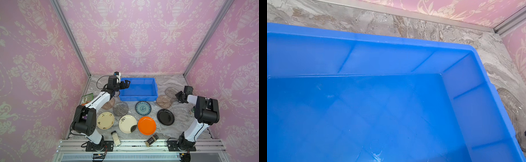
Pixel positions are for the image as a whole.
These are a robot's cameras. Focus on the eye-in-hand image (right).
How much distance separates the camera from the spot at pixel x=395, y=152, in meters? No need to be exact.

0.31 meters

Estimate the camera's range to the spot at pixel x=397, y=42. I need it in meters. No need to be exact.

0.27 meters

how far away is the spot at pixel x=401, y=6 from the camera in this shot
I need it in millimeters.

487 millimeters

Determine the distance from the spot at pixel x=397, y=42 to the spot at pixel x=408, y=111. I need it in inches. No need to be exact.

5 inches

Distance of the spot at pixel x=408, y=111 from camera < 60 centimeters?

Yes

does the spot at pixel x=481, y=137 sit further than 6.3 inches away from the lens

Yes

